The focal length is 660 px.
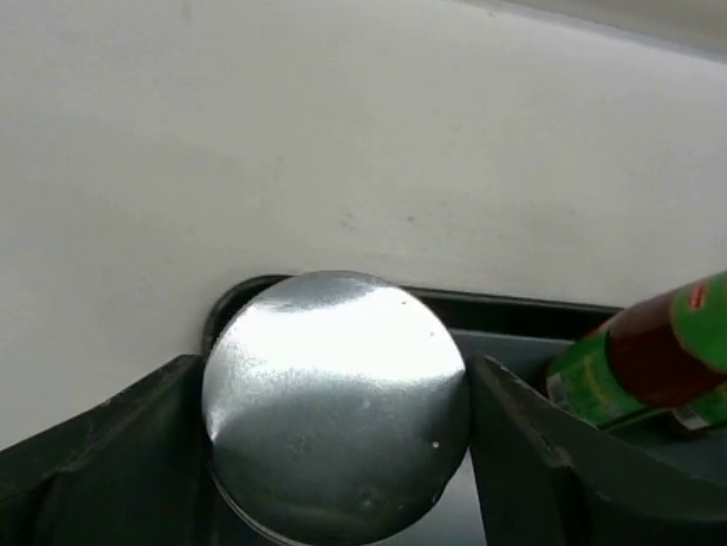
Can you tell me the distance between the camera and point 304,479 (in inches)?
5.02

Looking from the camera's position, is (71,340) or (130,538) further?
(71,340)

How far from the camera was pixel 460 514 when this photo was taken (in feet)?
1.16

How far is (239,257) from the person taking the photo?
390 millimetres

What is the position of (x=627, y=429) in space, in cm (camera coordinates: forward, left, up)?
(39.1, -15.9, -9.4)

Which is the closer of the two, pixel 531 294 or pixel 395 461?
pixel 395 461

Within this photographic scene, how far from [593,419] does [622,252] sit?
0.471ft

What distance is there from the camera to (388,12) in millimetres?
494

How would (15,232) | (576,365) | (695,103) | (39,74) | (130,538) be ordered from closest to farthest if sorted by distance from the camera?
(130,538)
(576,365)
(15,232)
(39,74)
(695,103)

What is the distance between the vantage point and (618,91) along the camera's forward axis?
19.90 inches

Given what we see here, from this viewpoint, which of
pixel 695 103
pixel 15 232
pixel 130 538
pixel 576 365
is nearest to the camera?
pixel 130 538

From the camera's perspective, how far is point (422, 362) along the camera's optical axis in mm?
139

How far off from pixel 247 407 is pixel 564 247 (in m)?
0.35

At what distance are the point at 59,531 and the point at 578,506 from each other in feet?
0.20

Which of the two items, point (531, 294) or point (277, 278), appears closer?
point (277, 278)

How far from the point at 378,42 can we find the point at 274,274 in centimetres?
21.1

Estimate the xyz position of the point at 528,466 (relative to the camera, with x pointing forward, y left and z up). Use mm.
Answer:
(95, -24, -28)

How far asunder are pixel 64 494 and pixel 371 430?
0.07 metres

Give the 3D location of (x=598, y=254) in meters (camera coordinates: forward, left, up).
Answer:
(0.440, -0.157, 0.012)

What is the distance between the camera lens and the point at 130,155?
0.41 meters

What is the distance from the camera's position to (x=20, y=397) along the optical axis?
335mm

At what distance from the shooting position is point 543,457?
0.09 m

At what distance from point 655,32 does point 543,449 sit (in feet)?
1.81
